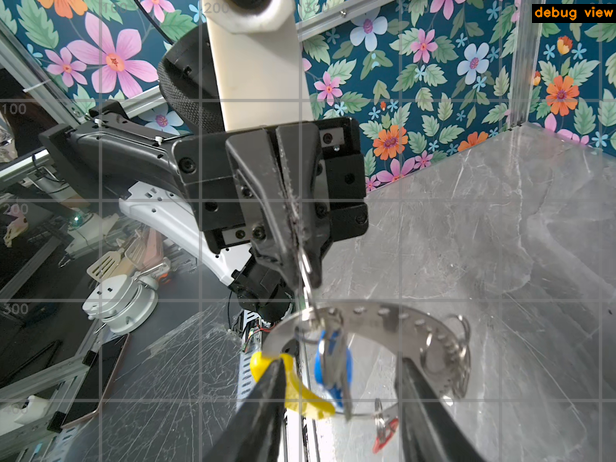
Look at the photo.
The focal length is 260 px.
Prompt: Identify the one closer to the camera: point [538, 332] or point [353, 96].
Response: Point [538, 332]

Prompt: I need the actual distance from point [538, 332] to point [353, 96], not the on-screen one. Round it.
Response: 58 cm

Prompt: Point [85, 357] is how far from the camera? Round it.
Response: 67 cm

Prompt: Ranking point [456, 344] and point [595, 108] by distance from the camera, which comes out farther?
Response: Point [595, 108]

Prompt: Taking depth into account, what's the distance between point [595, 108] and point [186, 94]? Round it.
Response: 79 cm

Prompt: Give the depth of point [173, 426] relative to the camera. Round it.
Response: 48 cm

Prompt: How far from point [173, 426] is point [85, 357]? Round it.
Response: 34 cm

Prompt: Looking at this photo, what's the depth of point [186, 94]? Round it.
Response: 19 cm

